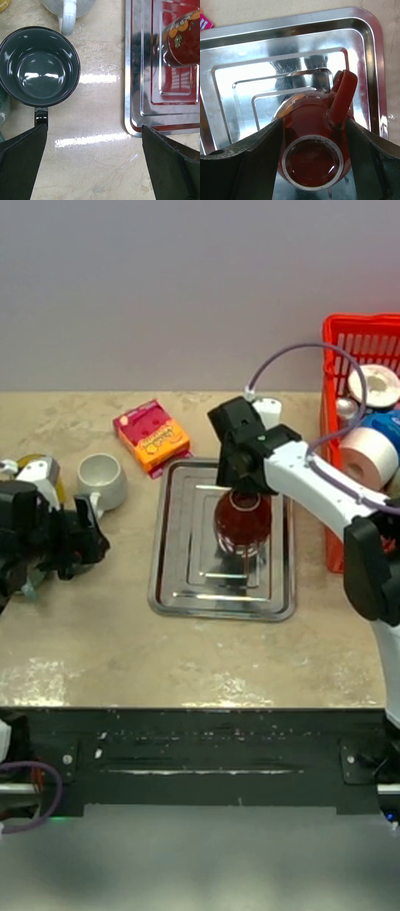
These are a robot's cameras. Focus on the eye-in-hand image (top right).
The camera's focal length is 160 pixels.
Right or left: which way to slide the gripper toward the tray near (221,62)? Pretty sure it's left.
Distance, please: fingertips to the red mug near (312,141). 0.8 in away.
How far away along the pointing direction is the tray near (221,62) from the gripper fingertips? About 3.6 in, forward only.
